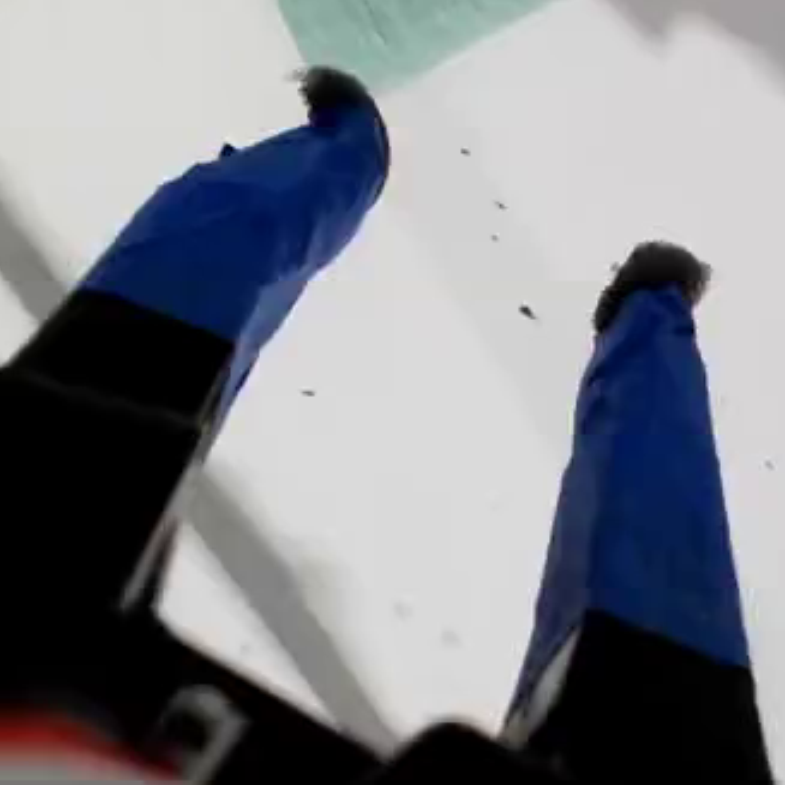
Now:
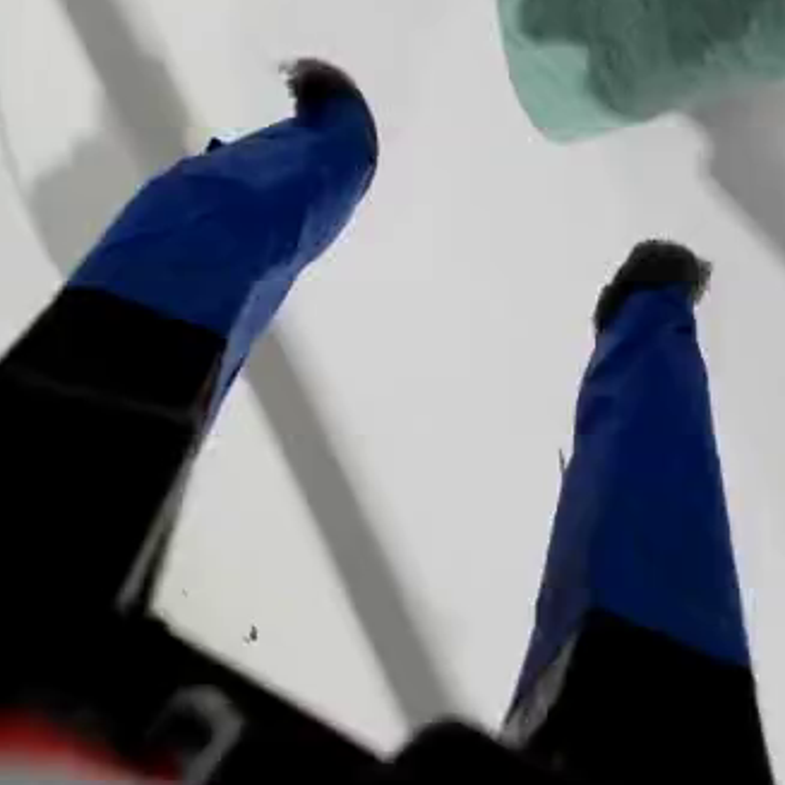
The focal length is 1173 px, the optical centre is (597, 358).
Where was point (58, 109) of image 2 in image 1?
out of view
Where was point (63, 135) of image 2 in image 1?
out of view
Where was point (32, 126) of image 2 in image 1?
out of view
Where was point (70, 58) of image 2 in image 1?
out of view
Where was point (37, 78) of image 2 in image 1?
out of view
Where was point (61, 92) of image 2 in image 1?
out of view
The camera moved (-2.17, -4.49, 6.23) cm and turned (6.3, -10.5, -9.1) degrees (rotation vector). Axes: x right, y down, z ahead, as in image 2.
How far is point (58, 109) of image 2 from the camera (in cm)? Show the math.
Same point in image 1: out of view, so can't triangulate
Depth by eye ≈ 30.1 cm
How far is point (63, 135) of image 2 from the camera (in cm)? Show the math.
Same point in image 1: out of view, so can't triangulate
Depth by eye ≈ 30.4 cm
